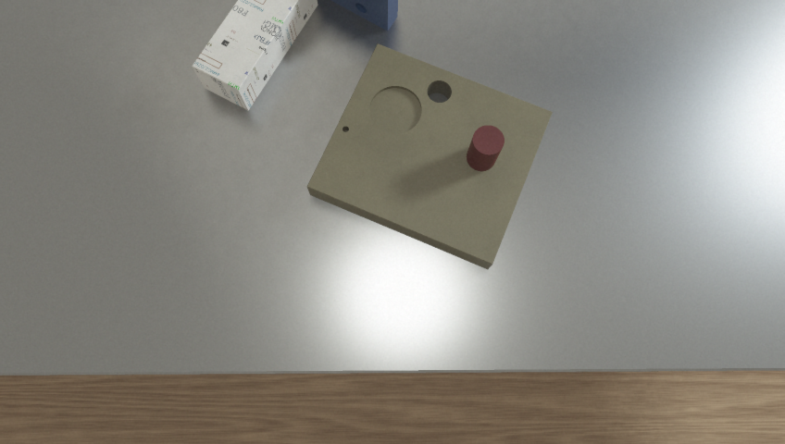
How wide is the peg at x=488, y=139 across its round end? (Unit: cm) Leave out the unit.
3
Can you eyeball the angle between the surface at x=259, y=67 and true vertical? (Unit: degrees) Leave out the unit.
1
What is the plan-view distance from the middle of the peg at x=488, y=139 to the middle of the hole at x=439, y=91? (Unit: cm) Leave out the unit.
8
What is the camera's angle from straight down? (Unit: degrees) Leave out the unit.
15
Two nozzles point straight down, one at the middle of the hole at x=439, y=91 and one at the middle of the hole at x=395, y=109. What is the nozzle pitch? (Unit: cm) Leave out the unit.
5
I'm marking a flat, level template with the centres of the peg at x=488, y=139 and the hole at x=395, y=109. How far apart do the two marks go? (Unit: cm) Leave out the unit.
9
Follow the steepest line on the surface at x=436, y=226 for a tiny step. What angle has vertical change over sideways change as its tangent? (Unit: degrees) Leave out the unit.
0
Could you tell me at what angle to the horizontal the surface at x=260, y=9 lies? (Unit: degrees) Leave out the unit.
0
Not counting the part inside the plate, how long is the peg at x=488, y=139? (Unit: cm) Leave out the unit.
4
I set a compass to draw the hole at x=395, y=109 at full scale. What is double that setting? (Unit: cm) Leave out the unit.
5
